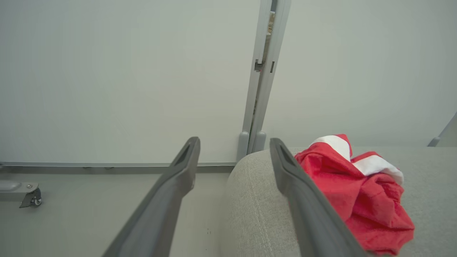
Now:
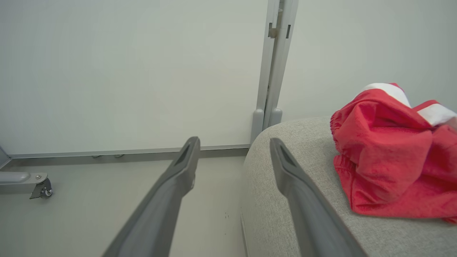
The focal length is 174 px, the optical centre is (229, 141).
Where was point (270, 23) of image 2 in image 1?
[256, 60]
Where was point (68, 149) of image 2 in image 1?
[60, 160]
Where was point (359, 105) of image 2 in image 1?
[308, 155]
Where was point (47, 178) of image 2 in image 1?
[37, 188]
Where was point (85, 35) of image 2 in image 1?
[86, 59]
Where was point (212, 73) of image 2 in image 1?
[202, 98]
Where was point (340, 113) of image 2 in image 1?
[298, 157]
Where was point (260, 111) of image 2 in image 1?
[246, 133]
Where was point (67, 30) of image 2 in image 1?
[69, 54]
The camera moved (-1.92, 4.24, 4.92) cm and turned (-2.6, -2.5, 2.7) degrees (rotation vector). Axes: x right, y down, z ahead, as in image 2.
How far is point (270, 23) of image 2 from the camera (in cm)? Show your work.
Match in image 1: (256, 60)
Lens distortion: small
Corrected for the turn = (256, 60) rotated by (2.6, 2.5, -2.7) degrees = (260, 48)
Disparity in y = 48 − 23 = 25 px
Pixels from centre = 48 − 141 = -93 px
Depth = (focal length × move down − pixels from centre × move ahead) / disparity = (174 × 4.24 − (-93) × 4.92) / 25 = (737.76 − (-457.56)) / 25 = 1195.32 / 25 = 47.8 cm
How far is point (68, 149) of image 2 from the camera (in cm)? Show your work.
Match in image 1: (60, 160)
Lens distortion: too large to triangulate
Depth ≈ 63.0 cm
